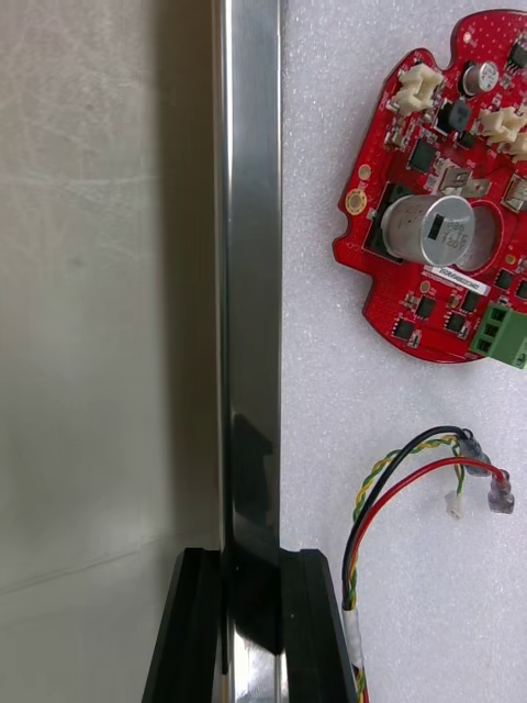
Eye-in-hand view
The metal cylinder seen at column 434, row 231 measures 28mm across.
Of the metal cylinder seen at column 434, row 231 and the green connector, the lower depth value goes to the metal cylinder.
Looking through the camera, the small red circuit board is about 148mm away.
